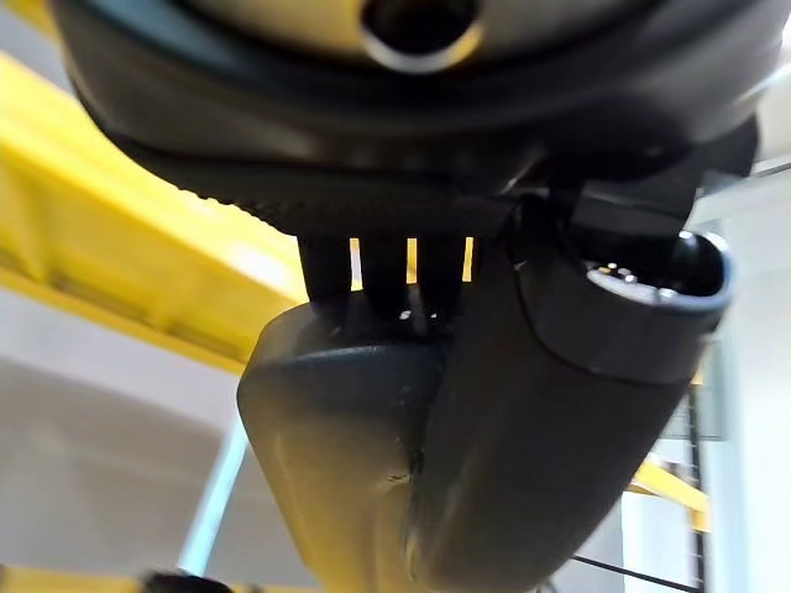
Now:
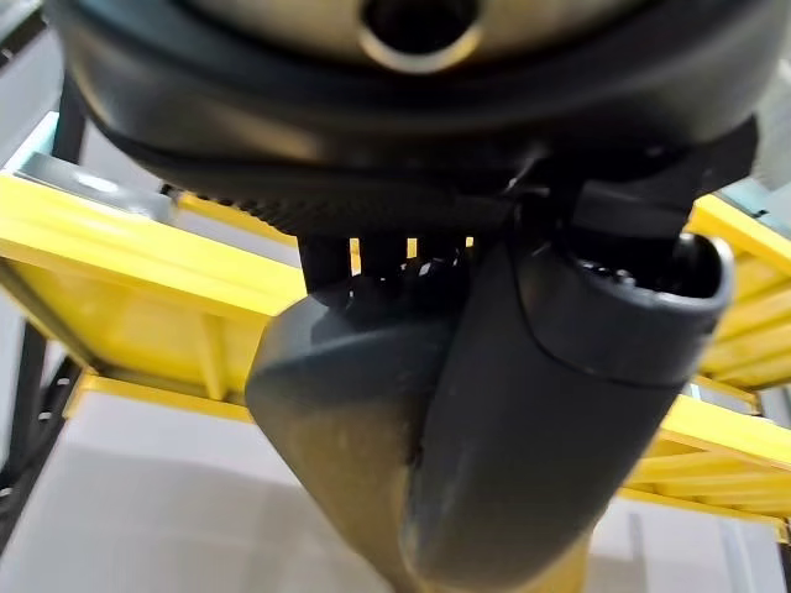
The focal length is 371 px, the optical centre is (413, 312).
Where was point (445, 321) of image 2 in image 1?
moved
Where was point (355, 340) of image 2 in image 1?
moved
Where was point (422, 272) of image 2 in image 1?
moved
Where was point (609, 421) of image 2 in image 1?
on the gripper
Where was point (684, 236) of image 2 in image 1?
on the gripper
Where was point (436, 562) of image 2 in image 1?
on the gripper
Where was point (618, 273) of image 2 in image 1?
on the gripper
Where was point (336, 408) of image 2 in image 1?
moved
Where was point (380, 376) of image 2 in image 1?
moved
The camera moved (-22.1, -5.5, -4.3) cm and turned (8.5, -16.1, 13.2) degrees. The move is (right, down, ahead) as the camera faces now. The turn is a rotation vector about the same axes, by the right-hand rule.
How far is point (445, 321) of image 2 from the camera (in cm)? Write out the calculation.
Same point in image 1: it moved, so can't triangulate
Estimated depth ≈ 7.4 cm
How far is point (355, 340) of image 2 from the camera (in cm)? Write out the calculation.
Same point in image 1: it moved, so can't triangulate
Estimated depth ≈ 7.9 cm
